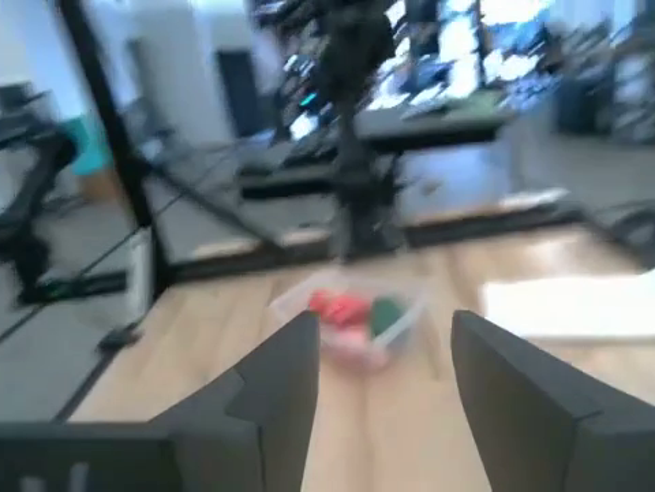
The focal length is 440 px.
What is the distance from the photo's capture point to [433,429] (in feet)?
1.282

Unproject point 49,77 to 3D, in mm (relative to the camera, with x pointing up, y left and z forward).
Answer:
(1715, 2819, 4617)

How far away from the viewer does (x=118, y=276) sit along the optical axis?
819mm

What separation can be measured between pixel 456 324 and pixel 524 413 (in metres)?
0.032

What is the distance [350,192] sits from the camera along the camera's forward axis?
2.368 ft

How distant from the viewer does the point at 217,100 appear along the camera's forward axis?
551.1 cm

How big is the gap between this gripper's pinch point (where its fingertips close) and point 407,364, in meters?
0.395

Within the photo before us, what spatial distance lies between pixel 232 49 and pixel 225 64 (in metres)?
0.207

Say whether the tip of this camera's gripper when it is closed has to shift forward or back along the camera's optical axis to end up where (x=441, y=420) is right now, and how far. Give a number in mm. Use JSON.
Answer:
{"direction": "forward", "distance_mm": 290}

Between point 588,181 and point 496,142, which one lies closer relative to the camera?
point 496,142

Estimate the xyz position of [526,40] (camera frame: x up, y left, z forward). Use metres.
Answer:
(1.981, -1.918, 4.154)

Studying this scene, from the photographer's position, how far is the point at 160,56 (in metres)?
5.253

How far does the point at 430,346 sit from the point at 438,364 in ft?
0.106

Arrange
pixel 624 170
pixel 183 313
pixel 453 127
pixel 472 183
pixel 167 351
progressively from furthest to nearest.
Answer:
pixel 624 170
pixel 472 183
pixel 453 127
pixel 183 313
pixel 167 351

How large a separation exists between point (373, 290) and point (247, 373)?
482 mm

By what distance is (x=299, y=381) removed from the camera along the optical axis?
0.261ft

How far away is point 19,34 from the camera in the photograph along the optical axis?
174.74 inches

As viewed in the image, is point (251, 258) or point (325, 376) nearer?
point (325, 376)

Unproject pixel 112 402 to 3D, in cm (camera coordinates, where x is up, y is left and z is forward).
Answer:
(-18.0, 24.6, 51.6)

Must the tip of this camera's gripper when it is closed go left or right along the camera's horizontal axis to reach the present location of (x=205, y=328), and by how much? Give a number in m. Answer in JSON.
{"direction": "left", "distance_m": 0.188}

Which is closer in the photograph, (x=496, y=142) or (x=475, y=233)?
(x=475, y=233)

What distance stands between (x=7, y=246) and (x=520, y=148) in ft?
14.336

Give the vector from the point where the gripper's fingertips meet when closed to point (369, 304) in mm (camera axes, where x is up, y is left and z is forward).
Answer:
(-50, -34, 416)

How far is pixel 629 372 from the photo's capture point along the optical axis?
0.405 meters

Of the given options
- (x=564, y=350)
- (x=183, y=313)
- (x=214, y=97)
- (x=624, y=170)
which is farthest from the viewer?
(x=214, y=97)

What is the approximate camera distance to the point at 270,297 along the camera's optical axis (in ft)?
2.257

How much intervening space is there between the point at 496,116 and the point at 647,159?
3.354 metres
